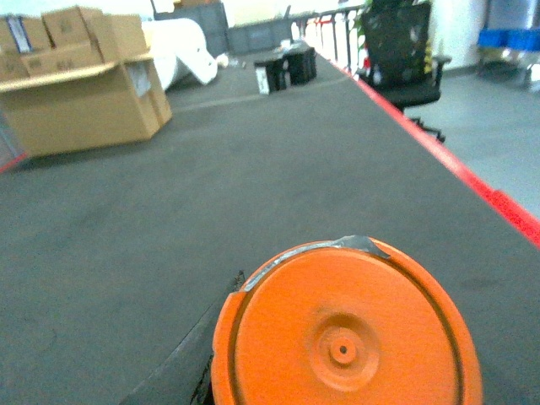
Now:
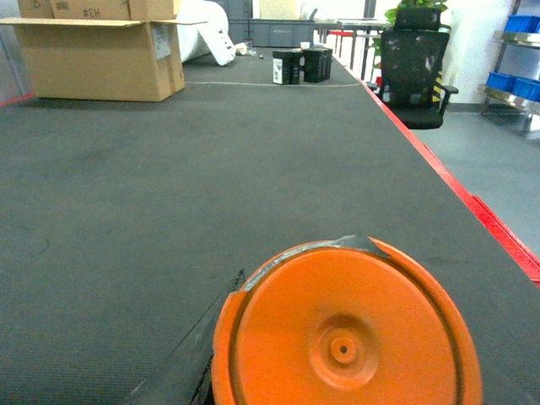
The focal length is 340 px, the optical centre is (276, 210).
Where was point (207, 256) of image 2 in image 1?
hidden
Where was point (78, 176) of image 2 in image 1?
[79, 244]
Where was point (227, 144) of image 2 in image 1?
[224, 176]
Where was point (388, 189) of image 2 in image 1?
[402, 199]
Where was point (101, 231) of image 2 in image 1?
[108, 310]
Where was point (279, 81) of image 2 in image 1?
[266, 91]
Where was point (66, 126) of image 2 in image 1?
[60, 186]
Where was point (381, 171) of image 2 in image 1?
[391, 178]
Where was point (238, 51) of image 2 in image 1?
[219, 65]
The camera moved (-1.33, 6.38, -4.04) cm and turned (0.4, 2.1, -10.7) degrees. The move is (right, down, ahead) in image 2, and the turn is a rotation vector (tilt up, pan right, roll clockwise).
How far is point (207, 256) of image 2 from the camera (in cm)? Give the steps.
Match in image 1: hidden, so can't triangulate
Depth: about 45.3 cm
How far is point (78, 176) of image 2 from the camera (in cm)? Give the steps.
Match in image 1: (79, 244)
Lens distortion: small
With the camera's turn undone = (79, 244) rotated by (-0.4, -2.1, 10.7) degrees = (59, 208)
Disparity in y = 208 - 176 = 32 px
Pixels from centre = 208 - 210 = -2 px
Depth = (focal length * move down - pixels from centre * move ahead) / disparity = (340 * 6.38 - (-2) * (-4.04)) / 32 = (2169.2 - 8.08) / 32 = 2161.12 / 32 = 67.5 cm
